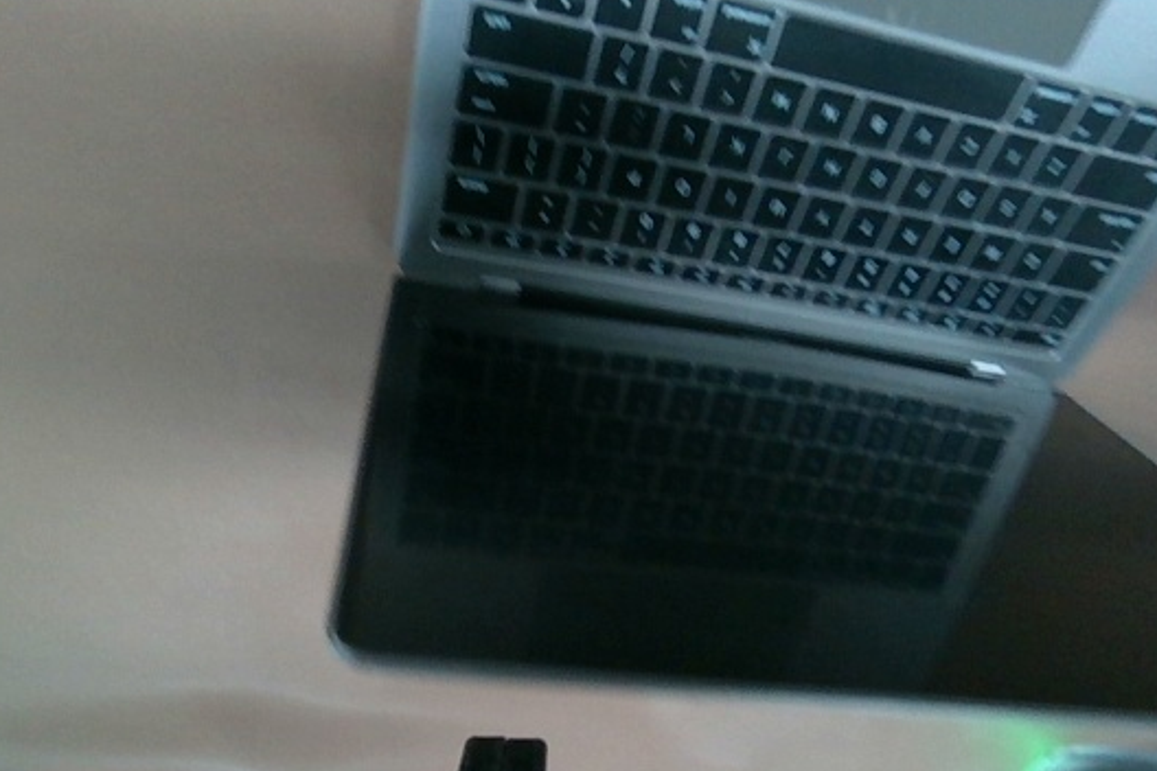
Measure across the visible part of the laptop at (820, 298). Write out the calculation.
Real span ≈ 29.9 cm
Endpoints: (403, 271), (1107, 318)
Span in the image = √((1107 - 403)² + (318 - 271)²) = 706 px
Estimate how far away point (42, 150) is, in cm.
29.0
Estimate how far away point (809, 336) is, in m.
0.358
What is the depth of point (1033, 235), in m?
0.335
